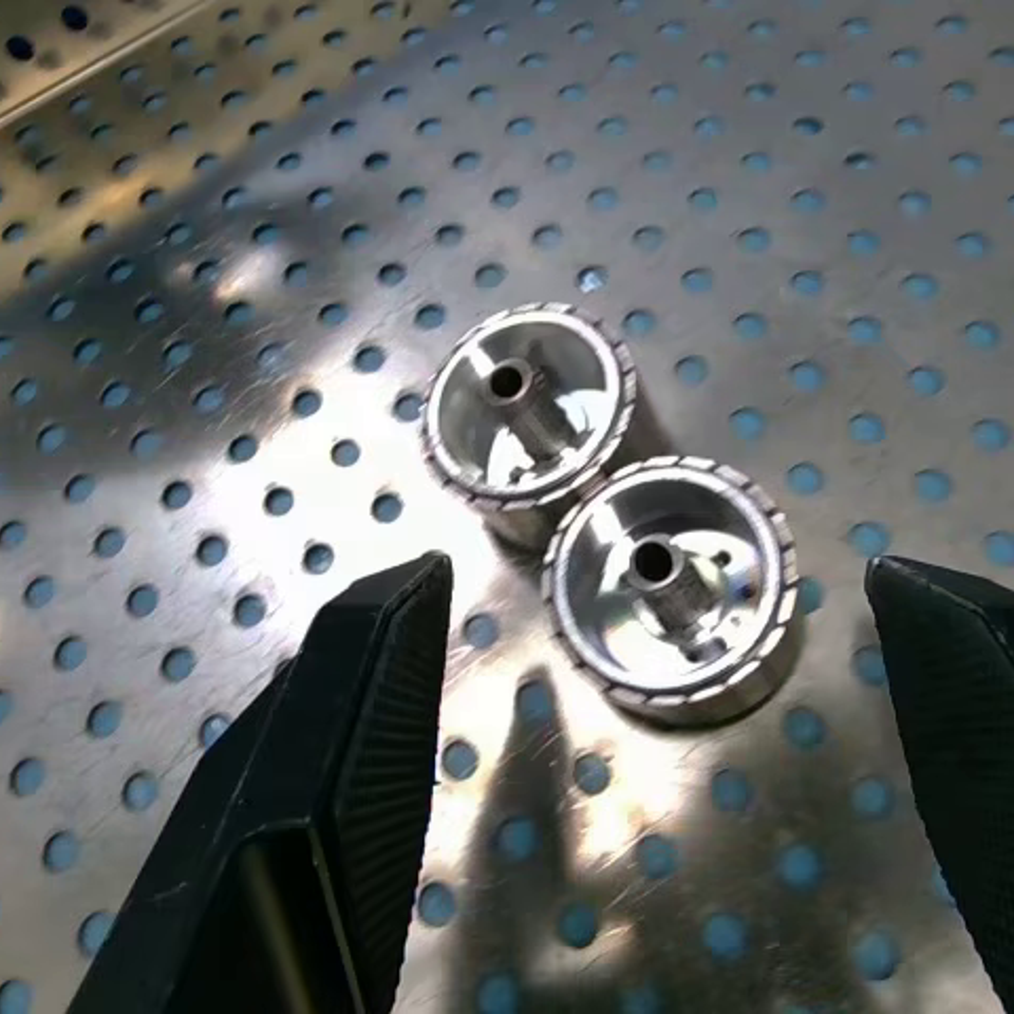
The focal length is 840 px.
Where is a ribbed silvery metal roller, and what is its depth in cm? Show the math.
Position in the image: (672, 565)
Edges: (543, 595), (797, 586)
Span in pixels = sqrt((797 - 543)**2 + (595 - 586)**2) = 254 px
Physical span ~ 3.4 cm
Depth = focal length * physical span / span in pixels = 840 * 3.4 / 254 = 11.2 cm
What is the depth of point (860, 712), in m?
0.127
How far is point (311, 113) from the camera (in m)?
0.197
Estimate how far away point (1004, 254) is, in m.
0.157
